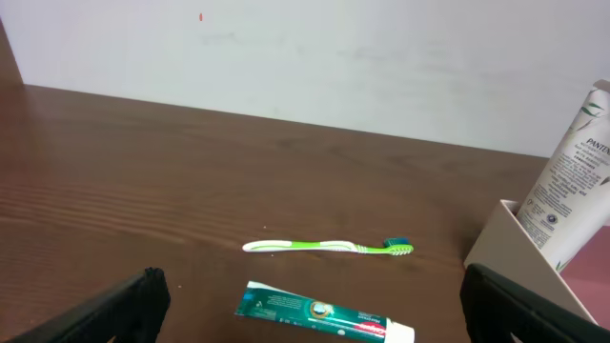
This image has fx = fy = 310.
left shift needed to align gripper with the green toothbrush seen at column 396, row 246? Reply YES or NO. Answer: NO.
Tell me the along-axis distance from the gripper's tips to the green toothbrush. Give it in centimeters. A rough figure will do. Answer: 21
so is the white tube left of the tool tip or what
Reply YES or NO. Answer: NO.
Tell me the along-axis distance from the gripper's tips to the white tube. Give it in centimeters. A rough figure will do. Answer: 13
